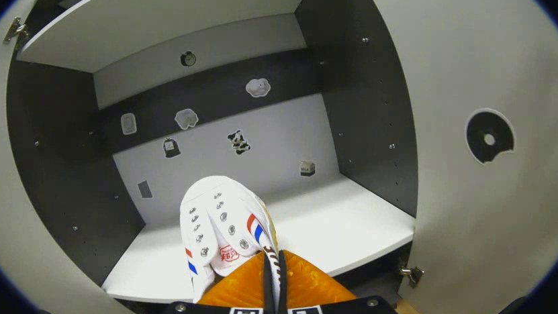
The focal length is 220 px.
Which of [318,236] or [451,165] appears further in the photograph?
[318,236]

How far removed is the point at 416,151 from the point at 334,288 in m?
0.20

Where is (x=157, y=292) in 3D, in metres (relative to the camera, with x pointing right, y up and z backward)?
(-0.162, -0.213, -0.200)

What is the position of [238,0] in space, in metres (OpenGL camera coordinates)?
(-0.070, 0.313, -0.277)

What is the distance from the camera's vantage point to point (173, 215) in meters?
0.43

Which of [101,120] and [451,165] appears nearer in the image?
[451,165]

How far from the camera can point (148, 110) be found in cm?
37.2

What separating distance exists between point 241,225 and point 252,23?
444 millimetres

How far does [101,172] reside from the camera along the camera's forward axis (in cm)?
32.0

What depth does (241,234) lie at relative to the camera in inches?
5.52

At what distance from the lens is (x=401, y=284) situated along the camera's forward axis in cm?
25.8

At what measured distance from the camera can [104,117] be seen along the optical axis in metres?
0.35

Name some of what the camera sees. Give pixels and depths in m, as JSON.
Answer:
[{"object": "back wall", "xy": [236, 139], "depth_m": 0.425}, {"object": "white shoe", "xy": [219, 223], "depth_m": 0.148}]

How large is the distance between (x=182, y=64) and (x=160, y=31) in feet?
0.32

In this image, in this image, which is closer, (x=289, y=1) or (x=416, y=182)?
(x=416, y=182)

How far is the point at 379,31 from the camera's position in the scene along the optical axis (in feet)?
0.61

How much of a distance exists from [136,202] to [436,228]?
553 mm

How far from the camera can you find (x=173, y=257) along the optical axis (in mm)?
286
